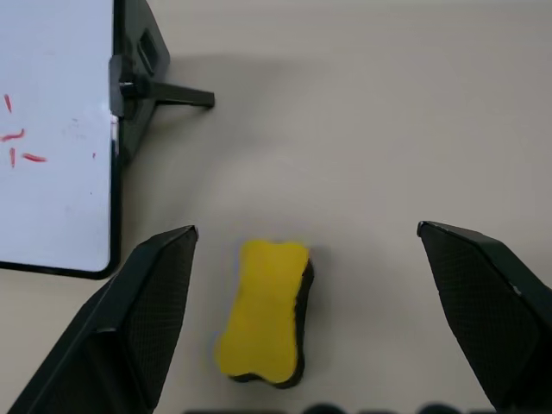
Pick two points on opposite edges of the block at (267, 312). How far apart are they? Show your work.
Real span: about 3.8 cm
Endpoints: (231, 309), (305, 317)
Span in pixels = sqrt((305 - 231)^2 + (317 - 309)^2) = 74 px
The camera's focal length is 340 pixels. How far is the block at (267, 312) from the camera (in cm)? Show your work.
Distance = focal length * real span / span in pixels = 340 * 3.8 / 74 = 17.5 cm
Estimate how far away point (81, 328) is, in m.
0.06
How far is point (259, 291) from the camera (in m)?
0.17
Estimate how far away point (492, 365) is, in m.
0.07
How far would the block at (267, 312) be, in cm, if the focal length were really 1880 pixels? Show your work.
Distance = focal length * real span / span in pixels = 1880 * 3.8 / 74 = 96.5 cm
